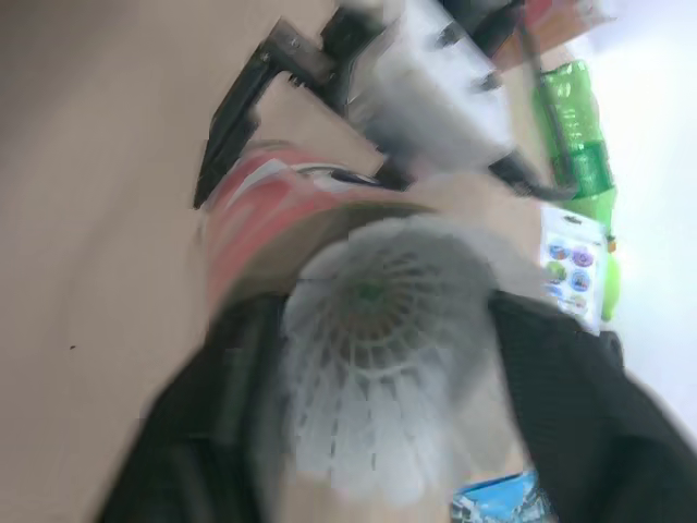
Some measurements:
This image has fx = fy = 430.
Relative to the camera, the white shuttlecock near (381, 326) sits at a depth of 12.0 centimetres.
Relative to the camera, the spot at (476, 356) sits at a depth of 11.7 centimetres.
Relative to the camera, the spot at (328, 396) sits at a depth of 10.8 centimetres.
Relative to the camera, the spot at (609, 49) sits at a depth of 70.2 centimetres.
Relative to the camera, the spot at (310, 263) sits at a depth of 9.0 centimetres.
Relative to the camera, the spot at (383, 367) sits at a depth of 11.8 centimetres.
